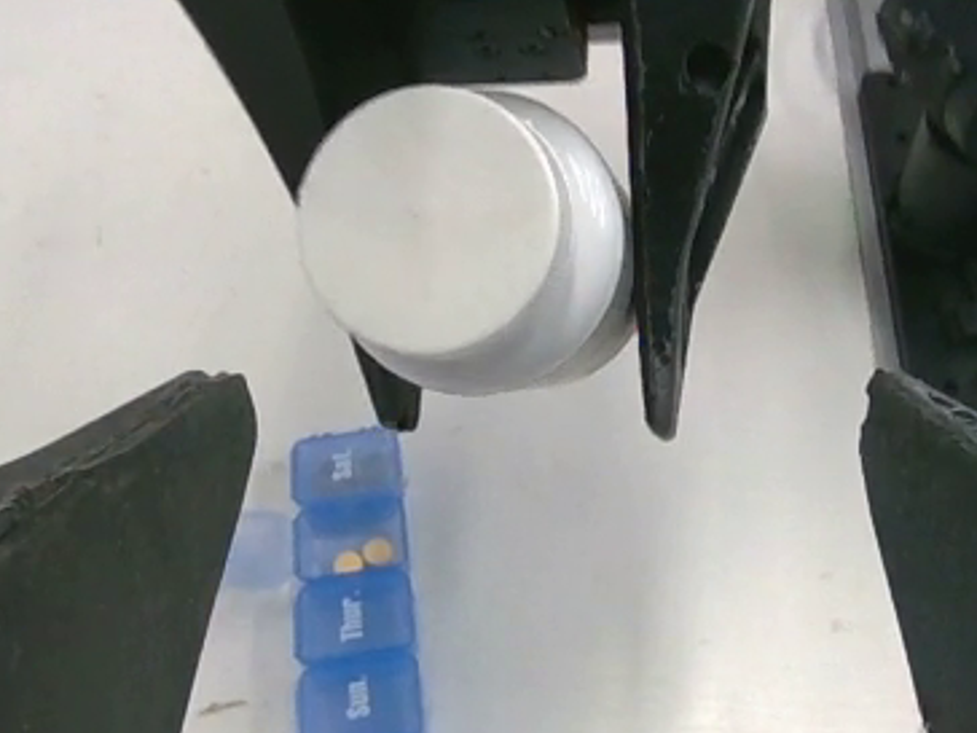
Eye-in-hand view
lateral gap to the white bottle - 0.013 metres left
axial distance tip to the white bottle - 0.020 metres
